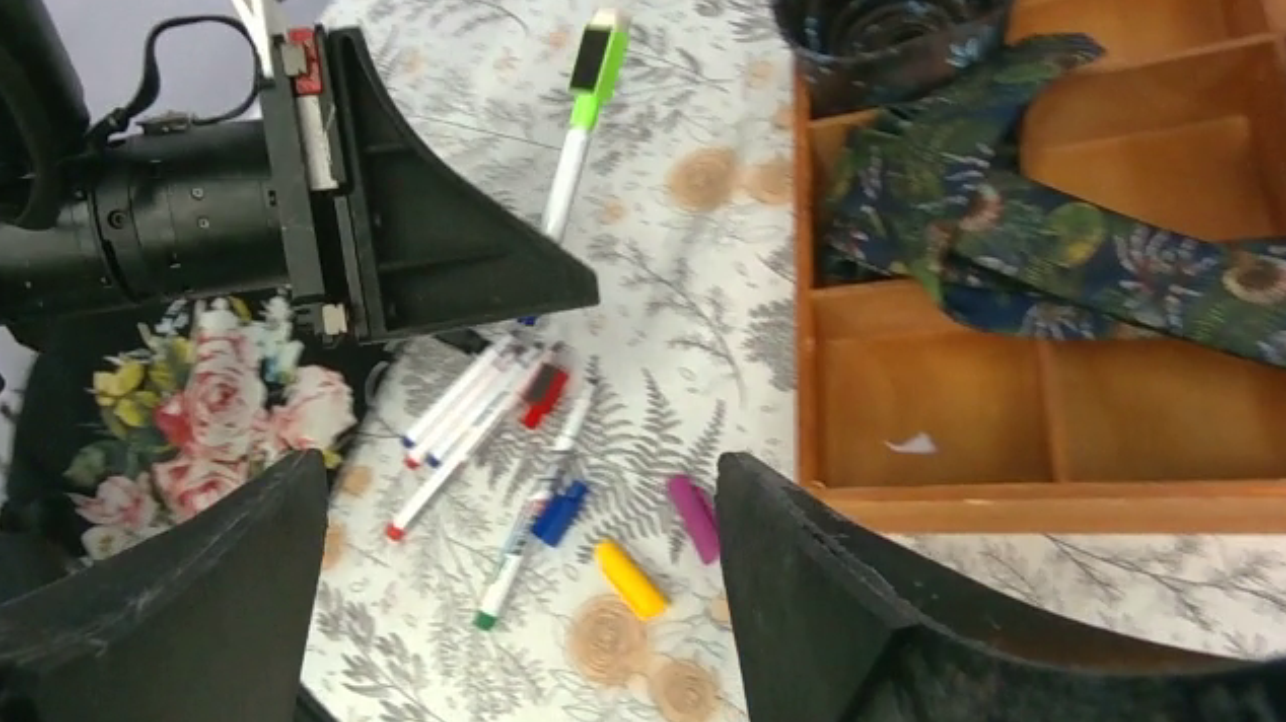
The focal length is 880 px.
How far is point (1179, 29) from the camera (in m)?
0.376
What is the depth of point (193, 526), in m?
0.109
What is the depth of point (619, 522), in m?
0.411
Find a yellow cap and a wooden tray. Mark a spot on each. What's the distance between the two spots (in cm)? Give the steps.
Yellow cap: pixel (621, 570), depth ≈ 39.2 cm
Wooden tray: pixel (1122, 437), depth ≈ 32.7 cm
Gap in the image plane ≈ 19.2 cm
Depth gap = 39.2 − 32.7 = 6.5 cm
Straight-line distance = √(gap in the image plane² + depth gap²) = √(19.2² + 6.5²) = 20.3 cm
